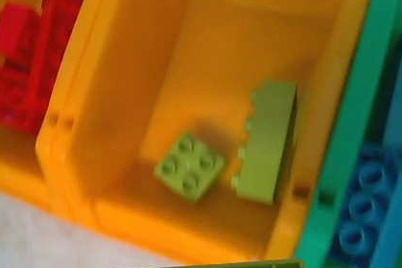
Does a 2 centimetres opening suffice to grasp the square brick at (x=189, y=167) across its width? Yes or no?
No.
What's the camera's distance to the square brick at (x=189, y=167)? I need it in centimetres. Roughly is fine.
It's 22 centimetres away.
